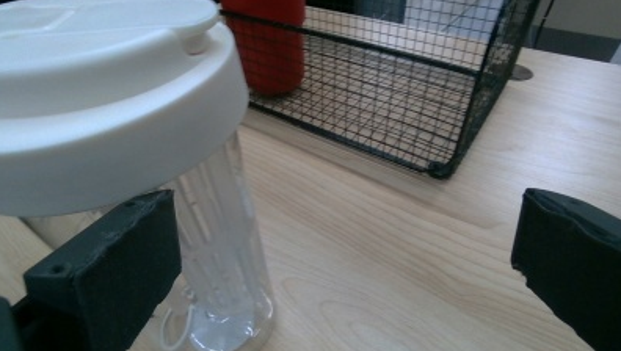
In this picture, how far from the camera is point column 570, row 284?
0.068 m
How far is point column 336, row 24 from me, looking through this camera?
0.581 m
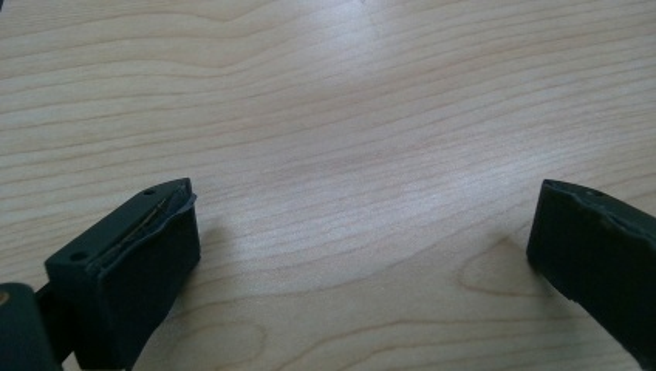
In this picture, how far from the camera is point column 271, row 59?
0.130 m
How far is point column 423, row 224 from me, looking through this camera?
0.104 m
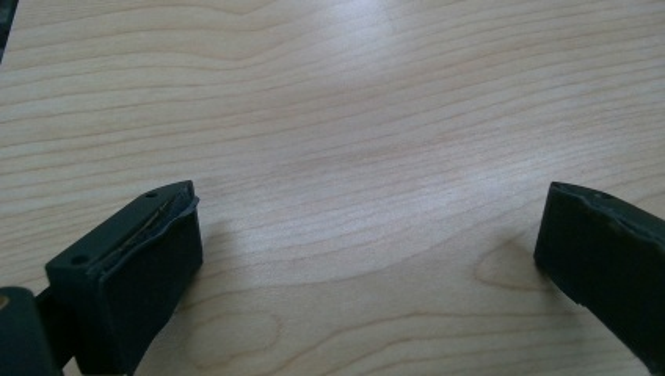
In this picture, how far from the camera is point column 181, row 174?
0.113 m
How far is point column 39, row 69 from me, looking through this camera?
0.132 m
